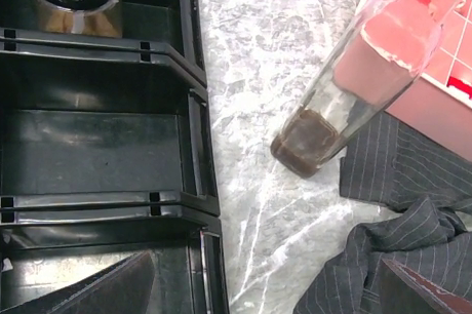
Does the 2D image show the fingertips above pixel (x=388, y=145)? No
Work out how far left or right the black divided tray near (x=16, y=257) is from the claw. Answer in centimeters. Left 20.1 centimetres
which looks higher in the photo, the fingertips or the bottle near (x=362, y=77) The bottle near (x=362, y=77)
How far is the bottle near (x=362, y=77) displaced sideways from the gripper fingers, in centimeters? Right 5.6 centimetres
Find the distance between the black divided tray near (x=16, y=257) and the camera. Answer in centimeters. 31.0 centimetres
